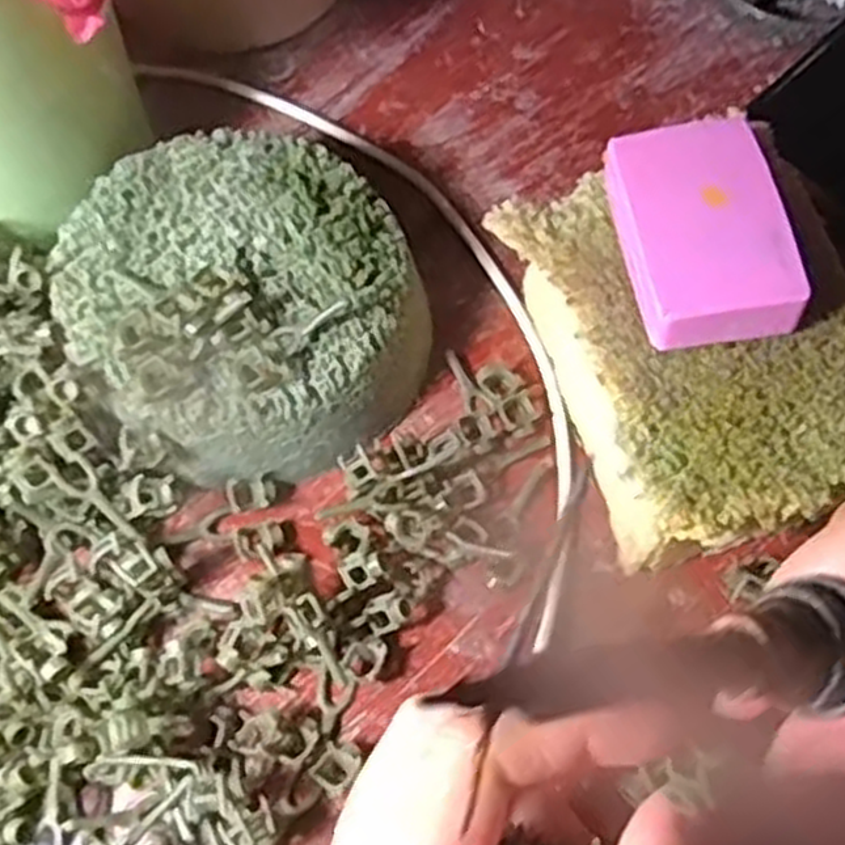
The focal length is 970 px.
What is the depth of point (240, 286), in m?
0.270
